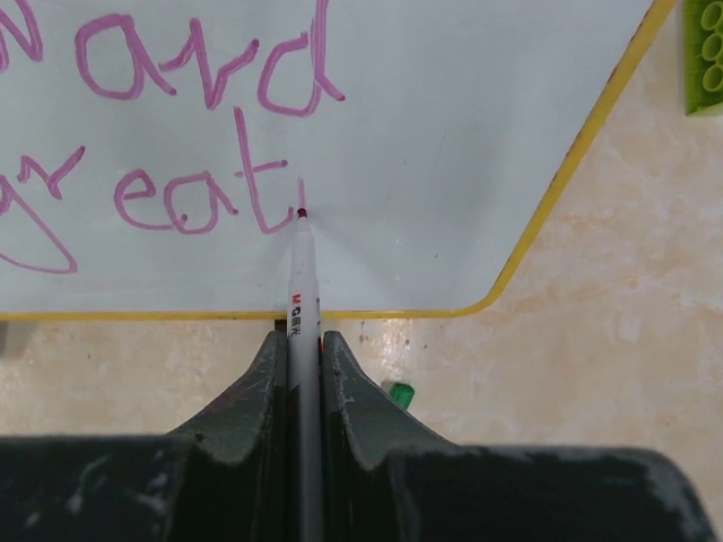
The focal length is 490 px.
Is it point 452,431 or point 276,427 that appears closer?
point 276,427

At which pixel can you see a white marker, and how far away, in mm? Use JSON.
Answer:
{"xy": [303, 293], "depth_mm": 153}

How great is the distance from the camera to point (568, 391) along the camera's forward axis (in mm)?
277

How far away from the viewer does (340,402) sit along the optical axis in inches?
3.50

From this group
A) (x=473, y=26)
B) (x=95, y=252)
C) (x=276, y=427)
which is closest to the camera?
(x=276, y=427)

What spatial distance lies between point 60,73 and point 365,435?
128 mm

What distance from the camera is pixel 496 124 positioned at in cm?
15.8

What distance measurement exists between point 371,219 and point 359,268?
0.03m

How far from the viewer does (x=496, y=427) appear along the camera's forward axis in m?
0.27

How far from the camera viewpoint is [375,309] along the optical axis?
0.23 metres

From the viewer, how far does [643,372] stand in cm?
28.4

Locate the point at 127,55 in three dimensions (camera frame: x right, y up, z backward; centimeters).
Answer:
(-6.4, 5.8, -12.7)

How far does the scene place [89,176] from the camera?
0.514 feet

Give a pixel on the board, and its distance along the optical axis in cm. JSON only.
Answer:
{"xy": [478, 124], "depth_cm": 15.7}

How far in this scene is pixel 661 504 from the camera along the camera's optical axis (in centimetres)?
3.4

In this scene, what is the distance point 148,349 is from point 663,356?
28.2 centimetres

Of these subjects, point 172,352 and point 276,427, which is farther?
point 172,352

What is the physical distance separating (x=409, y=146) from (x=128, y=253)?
11.6cm

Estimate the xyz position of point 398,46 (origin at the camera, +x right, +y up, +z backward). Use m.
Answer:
(0.010, 0.061, -0.134)
